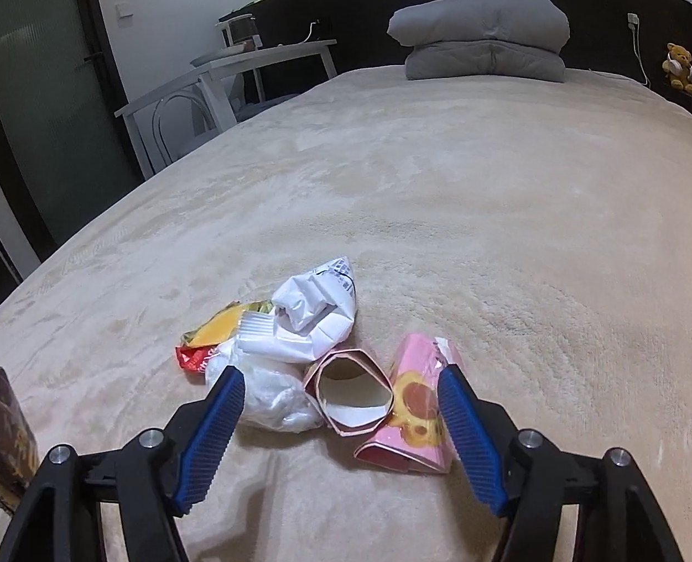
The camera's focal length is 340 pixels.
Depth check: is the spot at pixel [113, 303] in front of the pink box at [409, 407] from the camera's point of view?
no
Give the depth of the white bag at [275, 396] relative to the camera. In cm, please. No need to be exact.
13 centimetres
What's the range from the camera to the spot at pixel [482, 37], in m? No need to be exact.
0.90 metres
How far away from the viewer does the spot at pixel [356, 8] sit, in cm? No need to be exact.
131 centimetres
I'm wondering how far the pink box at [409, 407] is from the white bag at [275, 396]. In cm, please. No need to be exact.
6 centimetres
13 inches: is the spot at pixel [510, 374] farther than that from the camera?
no
